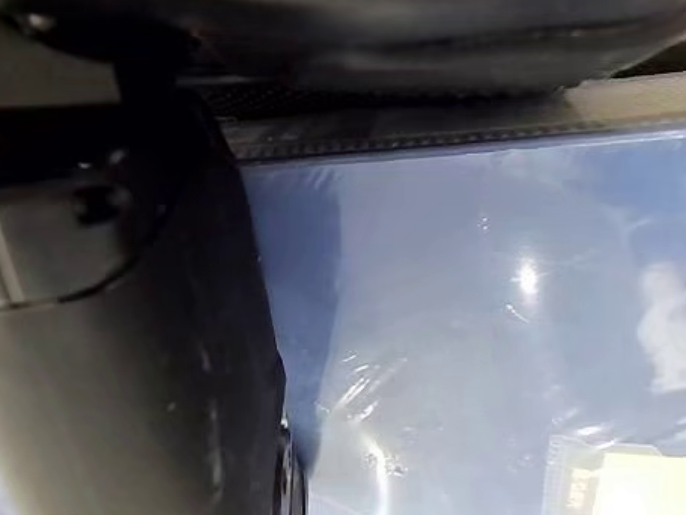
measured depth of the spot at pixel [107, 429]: 48 millimeters
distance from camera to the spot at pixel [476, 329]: 88 millimeters
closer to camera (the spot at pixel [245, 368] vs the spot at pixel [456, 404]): the spot at pixel [245, 368]
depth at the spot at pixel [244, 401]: 63 millimeters
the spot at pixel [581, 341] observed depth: 86 millimeters
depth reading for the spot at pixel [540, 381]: 93 millimeters
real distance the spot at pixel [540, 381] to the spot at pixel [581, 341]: 12 millimeters
